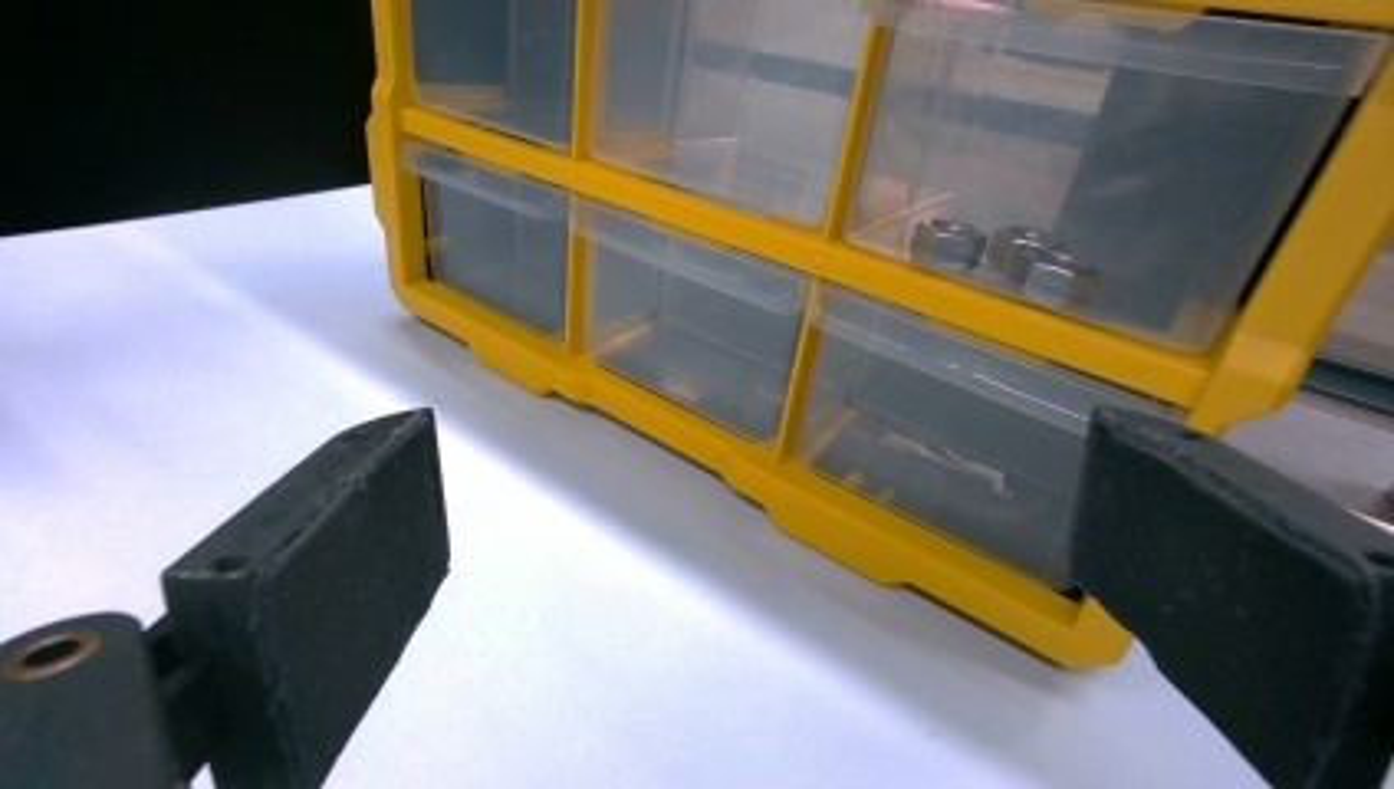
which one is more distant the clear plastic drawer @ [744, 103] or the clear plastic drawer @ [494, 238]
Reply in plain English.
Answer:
The more distant is the clear plastic drawer @ [494, 238].
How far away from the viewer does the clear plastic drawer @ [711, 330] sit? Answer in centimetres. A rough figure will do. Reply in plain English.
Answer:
Its depth is about 30 cm.
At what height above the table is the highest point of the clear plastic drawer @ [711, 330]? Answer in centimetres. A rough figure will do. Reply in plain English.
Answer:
Its top is 10 cm up.
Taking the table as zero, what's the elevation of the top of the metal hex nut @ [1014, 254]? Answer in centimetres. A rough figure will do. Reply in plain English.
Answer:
It reaches 14 cm.
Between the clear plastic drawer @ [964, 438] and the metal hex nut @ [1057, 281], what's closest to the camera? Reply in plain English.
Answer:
Closer: the metal hex nut
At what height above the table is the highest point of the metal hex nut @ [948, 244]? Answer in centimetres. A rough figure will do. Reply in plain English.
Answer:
Its top is 14 cm up.
